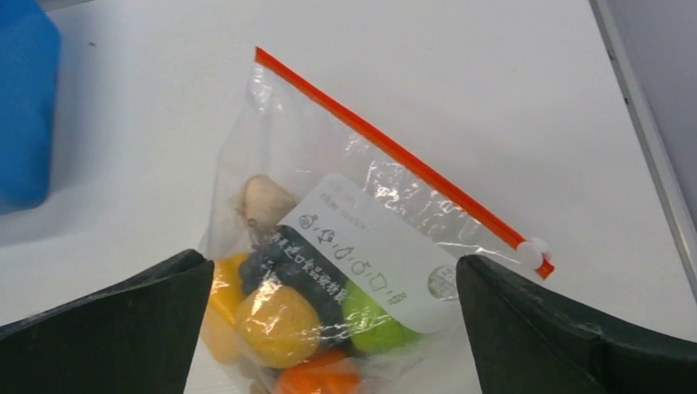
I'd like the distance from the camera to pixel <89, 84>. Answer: 0.515 metres.
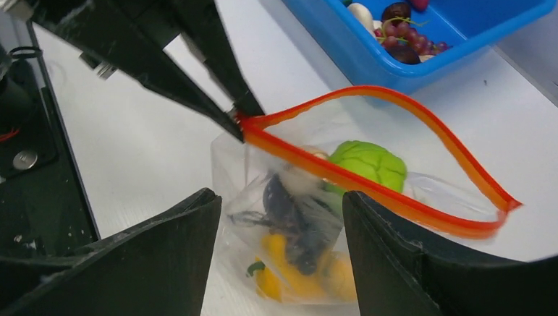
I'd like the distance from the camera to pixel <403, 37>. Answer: 0.500 metres.
